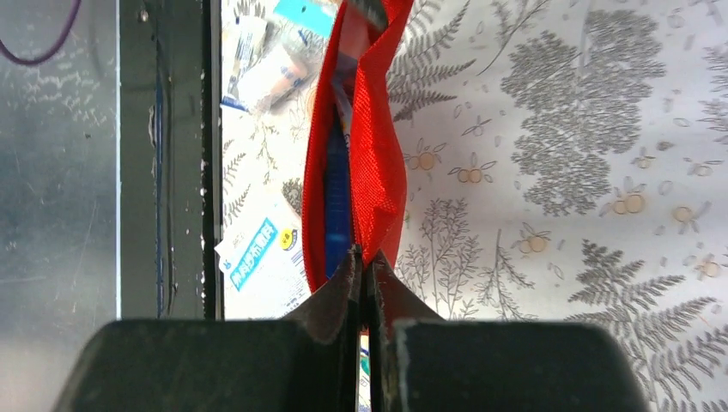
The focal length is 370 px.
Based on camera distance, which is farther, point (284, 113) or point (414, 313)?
point (284, 113)

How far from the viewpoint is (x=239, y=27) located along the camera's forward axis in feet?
1.130

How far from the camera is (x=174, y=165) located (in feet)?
1.229

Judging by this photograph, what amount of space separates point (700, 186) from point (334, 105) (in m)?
0.214

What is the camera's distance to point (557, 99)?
0.788ft

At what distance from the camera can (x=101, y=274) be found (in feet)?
1.365

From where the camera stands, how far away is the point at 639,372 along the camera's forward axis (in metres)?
0.221

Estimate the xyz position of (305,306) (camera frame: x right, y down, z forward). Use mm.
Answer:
(-15, 23, 88)

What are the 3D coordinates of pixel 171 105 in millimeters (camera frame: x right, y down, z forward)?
(-202, -108, 379)

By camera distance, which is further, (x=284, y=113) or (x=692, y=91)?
(x=284, y=113)

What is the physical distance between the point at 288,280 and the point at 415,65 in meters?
0.192

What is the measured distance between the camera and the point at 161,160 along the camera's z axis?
0.382 m

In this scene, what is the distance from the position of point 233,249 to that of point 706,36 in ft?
1.166

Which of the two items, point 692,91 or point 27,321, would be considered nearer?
point 692,91

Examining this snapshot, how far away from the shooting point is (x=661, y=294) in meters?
0.217

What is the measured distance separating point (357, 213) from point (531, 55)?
18.6 cm

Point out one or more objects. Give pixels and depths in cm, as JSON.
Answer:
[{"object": "red first-aid pouch", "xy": [368, 154], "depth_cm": 14.2}]

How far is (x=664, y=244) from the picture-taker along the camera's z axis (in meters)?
0.217
